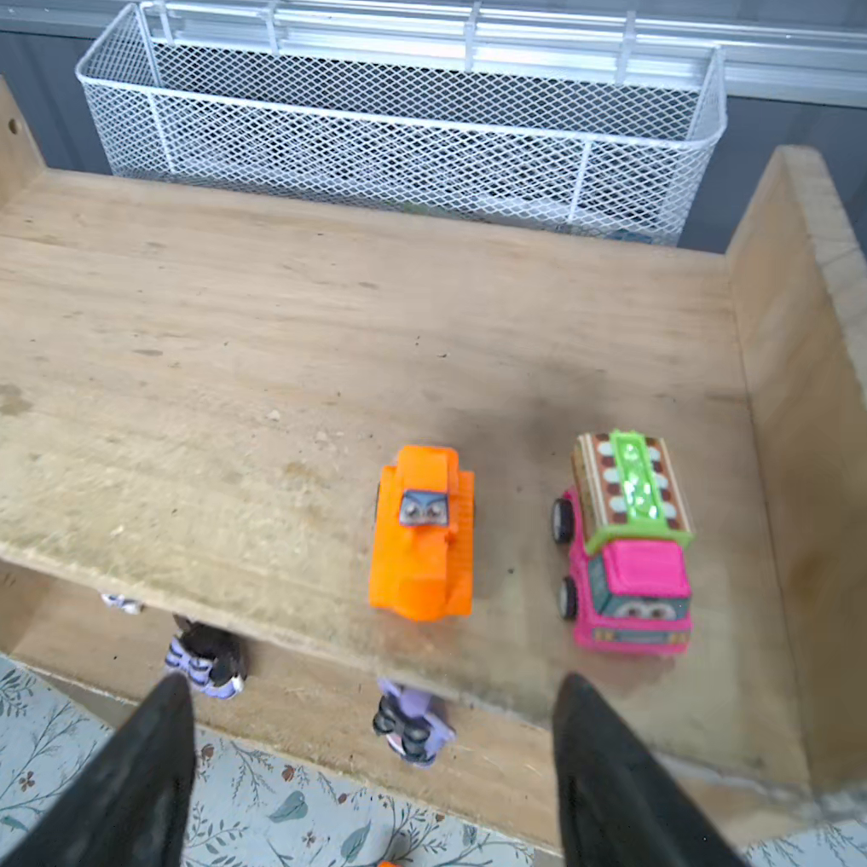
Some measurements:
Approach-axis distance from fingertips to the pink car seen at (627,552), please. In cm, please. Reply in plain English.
Close to 4.9 cm.

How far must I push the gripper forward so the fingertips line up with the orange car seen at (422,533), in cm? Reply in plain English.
Estimated 6.1 cm.

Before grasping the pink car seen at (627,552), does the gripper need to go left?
No.

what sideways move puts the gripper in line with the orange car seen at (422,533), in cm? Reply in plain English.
1.5 cm right, more or less.

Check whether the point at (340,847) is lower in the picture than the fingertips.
Yes.

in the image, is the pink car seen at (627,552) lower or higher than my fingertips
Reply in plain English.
The pink car seen at (627,552) is higher in the image.

